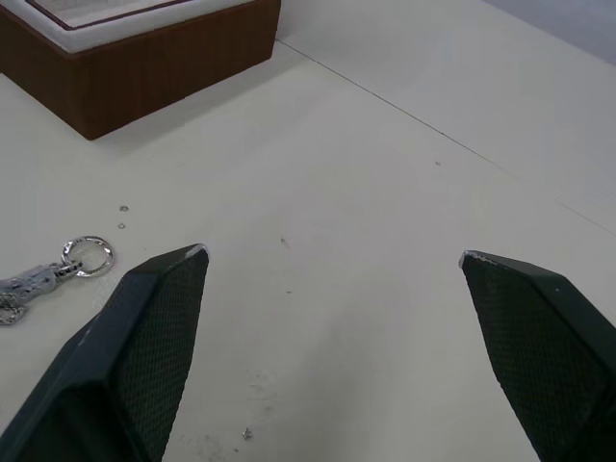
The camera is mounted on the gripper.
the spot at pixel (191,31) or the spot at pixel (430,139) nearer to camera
the spot at pixel (191,31)
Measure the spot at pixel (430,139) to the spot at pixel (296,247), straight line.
approximately 167 mm
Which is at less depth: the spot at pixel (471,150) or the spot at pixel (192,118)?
the spot at pixel (192,118)
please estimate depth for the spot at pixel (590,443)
approximately 60 mm
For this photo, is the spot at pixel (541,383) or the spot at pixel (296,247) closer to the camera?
the spot at pixel (541,383)
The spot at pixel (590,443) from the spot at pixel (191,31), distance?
approximately 258 mm
